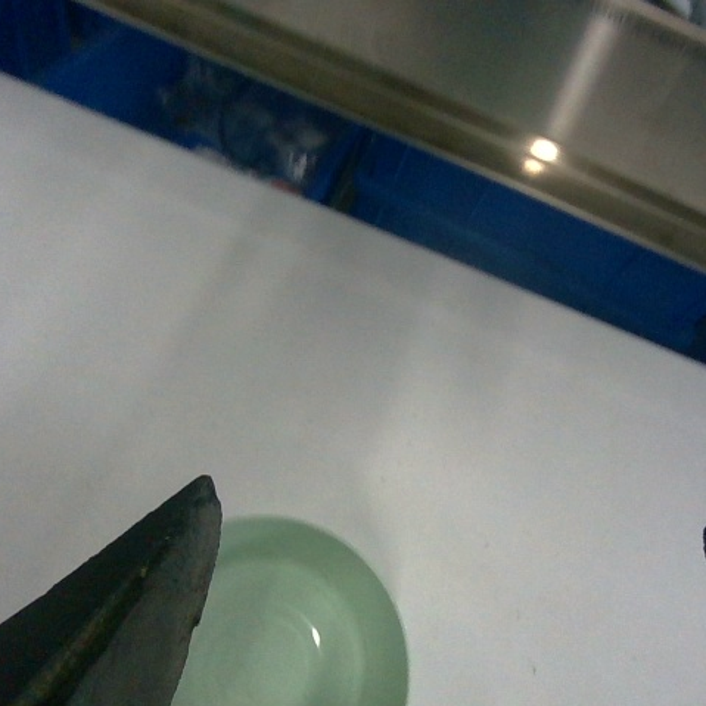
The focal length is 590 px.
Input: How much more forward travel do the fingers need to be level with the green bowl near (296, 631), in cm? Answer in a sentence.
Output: In the pointing direction, the distance still to close between the jaws and the green bowl near (296, 631) is 9.4 cm.
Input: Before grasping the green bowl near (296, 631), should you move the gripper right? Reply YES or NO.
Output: NO.
